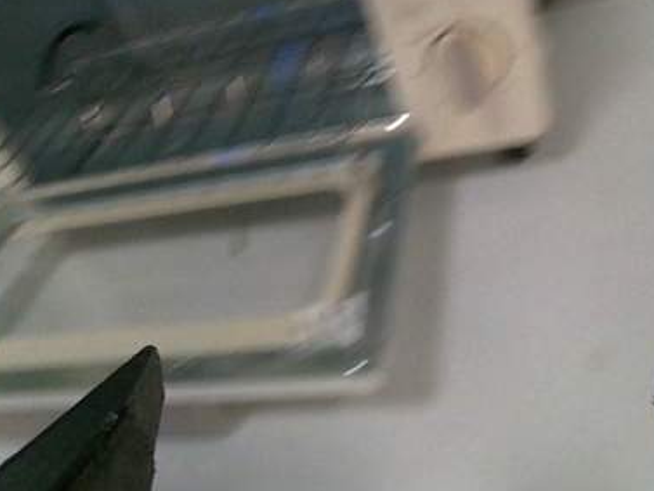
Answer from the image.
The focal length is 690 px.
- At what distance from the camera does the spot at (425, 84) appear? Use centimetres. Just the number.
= 33.3
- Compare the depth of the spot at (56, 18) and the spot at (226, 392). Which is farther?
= spot at (56, 18)
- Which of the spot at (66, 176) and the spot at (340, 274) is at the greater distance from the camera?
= spot at (66, 176)
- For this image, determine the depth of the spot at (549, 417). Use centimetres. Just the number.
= 25.7
